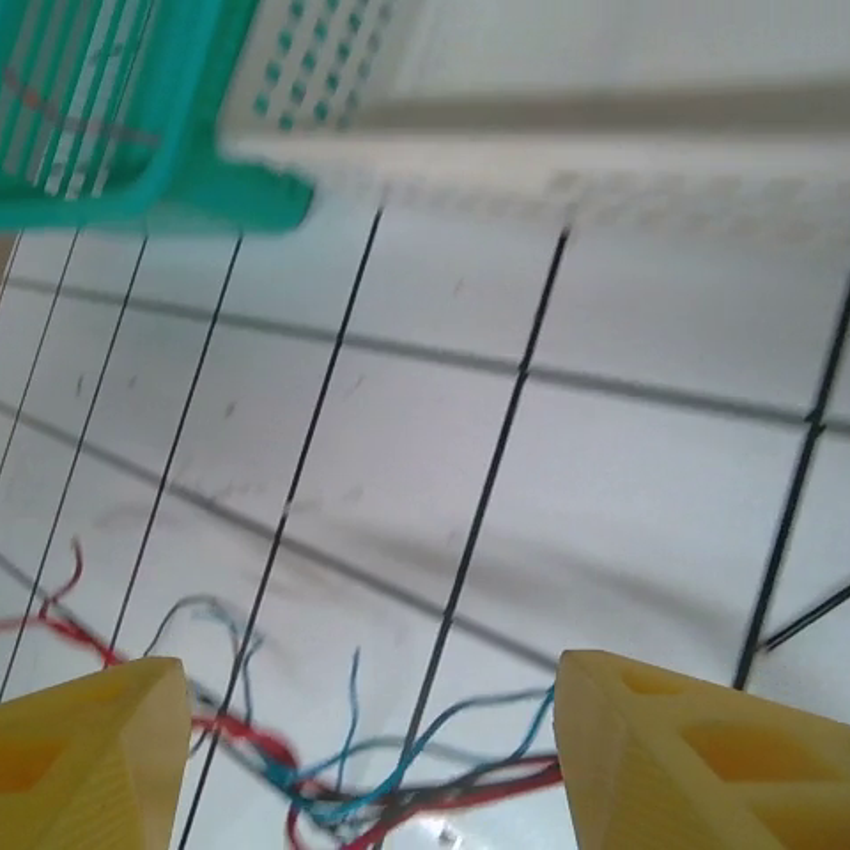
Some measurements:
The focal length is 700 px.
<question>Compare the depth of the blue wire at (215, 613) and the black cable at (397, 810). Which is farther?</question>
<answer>blue wire</answer>
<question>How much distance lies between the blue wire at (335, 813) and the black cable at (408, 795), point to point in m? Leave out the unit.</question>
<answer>0.037</answer>
